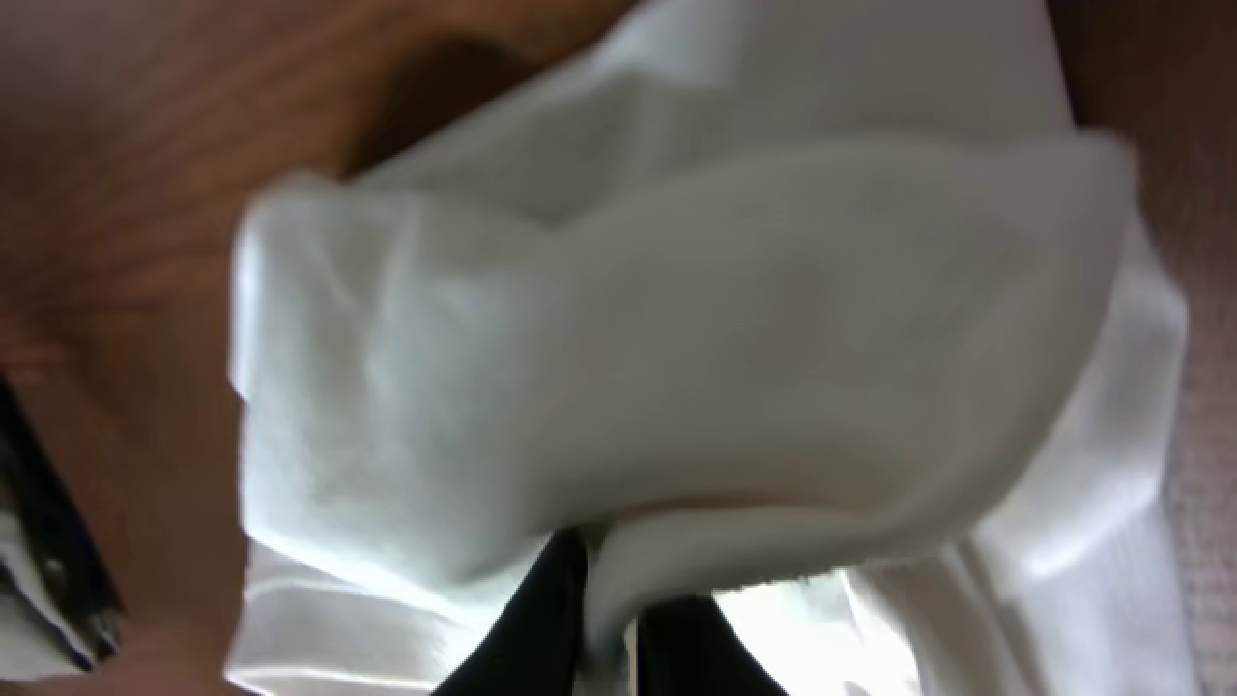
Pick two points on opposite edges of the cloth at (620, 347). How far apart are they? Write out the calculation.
Physical size ≈ 19.9 cm
Edges: (234, 347), (1179, 347)
Apparent size = 1179 − 234 = 945 px
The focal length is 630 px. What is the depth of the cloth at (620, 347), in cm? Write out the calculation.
Depth = focal length × physical size / apparent size = 630 × 19.9 / 945 = 13.3 cm
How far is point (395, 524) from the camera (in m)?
0.15
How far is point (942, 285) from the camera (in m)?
0.12
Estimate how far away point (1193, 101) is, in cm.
9.5
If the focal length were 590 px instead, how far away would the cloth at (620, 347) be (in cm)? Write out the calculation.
Depth = focal length × physical size / apparent size = 590 × 19.9 / 945 = 12.4 cm
